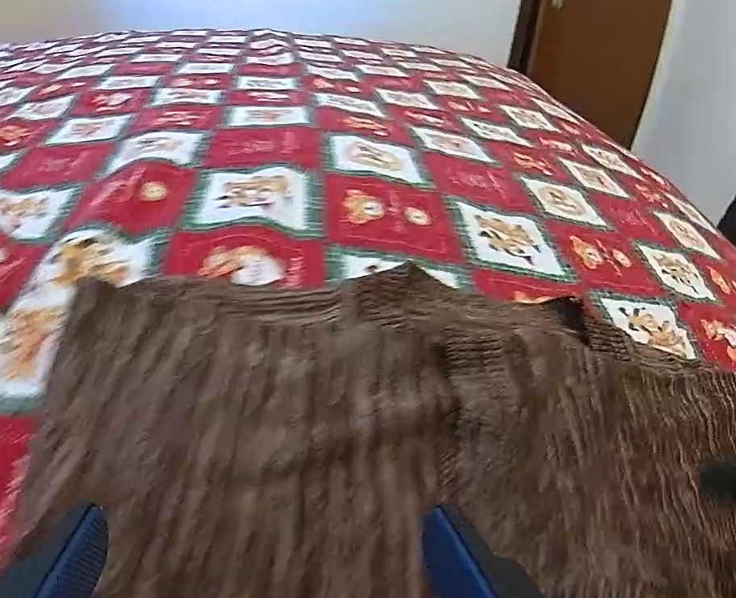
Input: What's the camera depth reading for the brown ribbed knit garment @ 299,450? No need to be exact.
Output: 151 millimeters.
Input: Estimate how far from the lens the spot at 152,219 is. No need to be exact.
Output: 254 millimeters.
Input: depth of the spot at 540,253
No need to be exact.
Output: 311 millimeters.
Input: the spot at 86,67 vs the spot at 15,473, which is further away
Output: The spot at 86,67.
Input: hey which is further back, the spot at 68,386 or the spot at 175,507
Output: The spot at 68,386.
